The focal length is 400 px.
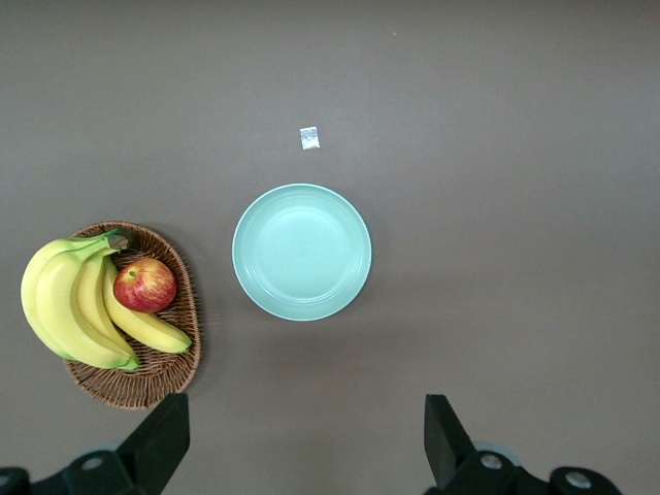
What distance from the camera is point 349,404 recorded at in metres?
0.625

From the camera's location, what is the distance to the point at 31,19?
1.807ft

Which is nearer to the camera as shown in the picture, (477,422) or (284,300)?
(284,300)

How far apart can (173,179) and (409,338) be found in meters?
0.424

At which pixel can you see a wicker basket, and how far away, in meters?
(166, 366), 0.607 meters

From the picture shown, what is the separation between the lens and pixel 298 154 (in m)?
0.577

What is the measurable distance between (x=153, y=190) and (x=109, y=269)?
0.419 feet

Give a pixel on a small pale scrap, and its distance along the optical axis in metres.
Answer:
[309,137], 0.574 metres

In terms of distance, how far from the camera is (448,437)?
0.118m

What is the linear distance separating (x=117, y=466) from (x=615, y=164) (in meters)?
0.697

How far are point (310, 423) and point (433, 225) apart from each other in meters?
0.362

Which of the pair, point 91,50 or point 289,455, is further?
point 289,455

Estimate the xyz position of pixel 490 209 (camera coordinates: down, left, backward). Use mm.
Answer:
(-62, -232, -589)

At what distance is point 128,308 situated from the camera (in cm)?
54.2

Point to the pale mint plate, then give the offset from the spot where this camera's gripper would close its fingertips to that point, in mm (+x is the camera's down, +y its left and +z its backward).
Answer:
(302,251), offset (-64, 35, -426)

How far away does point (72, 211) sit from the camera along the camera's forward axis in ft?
1.920

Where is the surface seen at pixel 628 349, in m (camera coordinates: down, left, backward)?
(0.152, -0.461, -0.618)

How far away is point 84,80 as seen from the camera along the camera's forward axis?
0.561m

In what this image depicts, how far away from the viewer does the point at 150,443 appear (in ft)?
0.388
